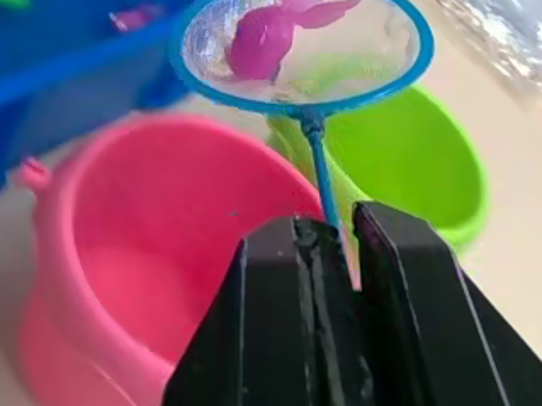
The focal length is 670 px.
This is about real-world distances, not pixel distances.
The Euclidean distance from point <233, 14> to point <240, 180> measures 2.8 in.
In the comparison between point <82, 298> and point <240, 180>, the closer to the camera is point <82, 298>.
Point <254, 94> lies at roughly 7.6 in from the camera.
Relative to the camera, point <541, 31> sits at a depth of 28.9 in.
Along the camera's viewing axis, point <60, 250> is 7.9 in out.
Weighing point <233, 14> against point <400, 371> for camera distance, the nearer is point <400, 371>.
